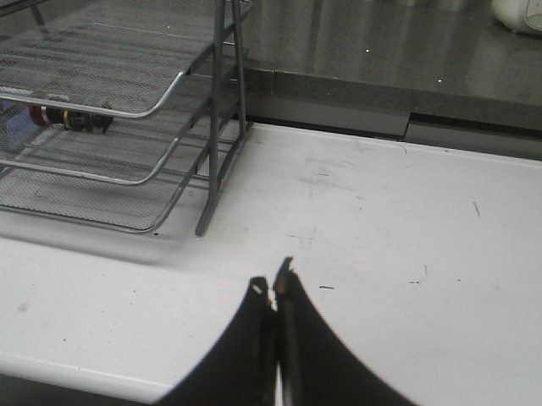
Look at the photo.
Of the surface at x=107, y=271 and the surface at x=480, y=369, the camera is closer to the surface at x=480, y=369.
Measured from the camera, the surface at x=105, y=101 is thirty-nine centimetres away.
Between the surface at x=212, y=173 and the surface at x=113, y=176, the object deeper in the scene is the surface at x=212, y=173.
